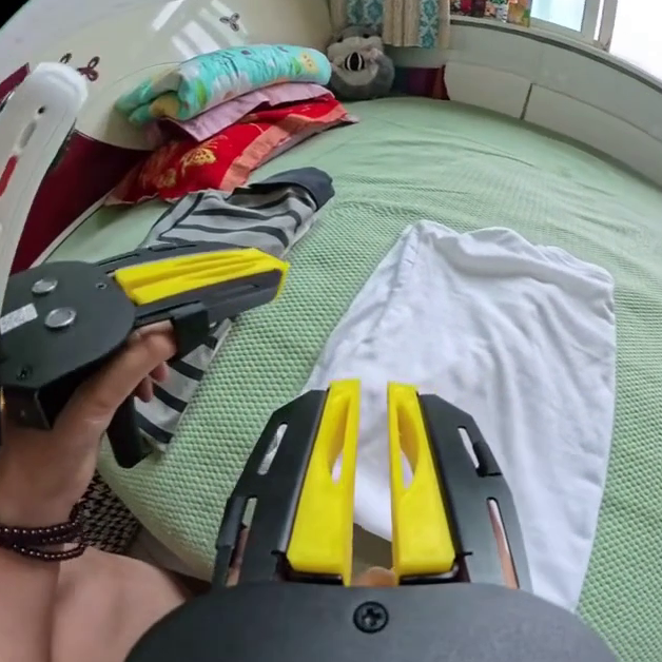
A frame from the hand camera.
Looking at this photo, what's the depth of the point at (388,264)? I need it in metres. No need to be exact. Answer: 0.38 m
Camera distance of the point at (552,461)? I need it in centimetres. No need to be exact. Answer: 20 cm
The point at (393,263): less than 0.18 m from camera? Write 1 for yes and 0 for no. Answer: 0
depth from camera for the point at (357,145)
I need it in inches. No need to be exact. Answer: 29 in
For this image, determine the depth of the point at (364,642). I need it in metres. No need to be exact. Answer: 0.03 m
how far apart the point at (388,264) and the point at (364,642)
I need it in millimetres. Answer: 382 mm
